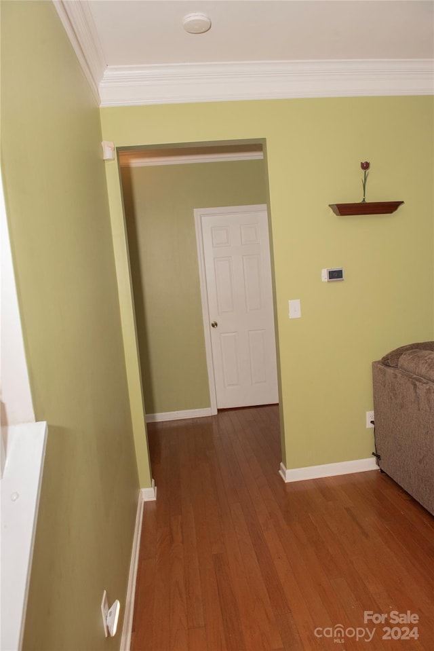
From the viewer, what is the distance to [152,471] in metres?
3.12

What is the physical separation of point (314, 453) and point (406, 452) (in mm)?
611

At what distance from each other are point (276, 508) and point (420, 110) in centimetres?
273

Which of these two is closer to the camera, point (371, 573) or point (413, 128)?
point (371, 573)

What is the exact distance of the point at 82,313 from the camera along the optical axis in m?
1.43

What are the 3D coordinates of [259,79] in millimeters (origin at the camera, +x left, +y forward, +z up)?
(-258, 2402, 1492)

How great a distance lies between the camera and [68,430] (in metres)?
1.10

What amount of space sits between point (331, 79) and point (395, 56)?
39 cm

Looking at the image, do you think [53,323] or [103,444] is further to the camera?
[103,444]

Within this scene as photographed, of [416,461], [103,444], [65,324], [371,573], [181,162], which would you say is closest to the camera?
[65,324]

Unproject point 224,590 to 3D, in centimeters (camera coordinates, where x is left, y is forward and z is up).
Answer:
(-3, 187, -125)

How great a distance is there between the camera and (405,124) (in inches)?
102

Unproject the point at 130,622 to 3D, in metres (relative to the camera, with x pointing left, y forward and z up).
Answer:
(0.37, 1.71, -1.29)

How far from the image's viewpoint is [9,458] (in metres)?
0.82

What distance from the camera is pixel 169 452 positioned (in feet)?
11.2

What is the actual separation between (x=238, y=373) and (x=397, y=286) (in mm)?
2019

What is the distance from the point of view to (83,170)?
5.67 feet

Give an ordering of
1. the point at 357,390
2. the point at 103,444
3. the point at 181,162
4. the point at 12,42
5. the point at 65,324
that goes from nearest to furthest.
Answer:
the point at 12,42, the point at 65,324, the point at 103,444, the point at 357,390, the point at 181,162

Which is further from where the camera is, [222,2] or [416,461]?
[416,461]

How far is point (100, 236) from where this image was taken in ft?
6.55

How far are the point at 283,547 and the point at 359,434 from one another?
3.37ft

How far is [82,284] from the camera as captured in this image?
1.49 m

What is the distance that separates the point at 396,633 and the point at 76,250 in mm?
1947
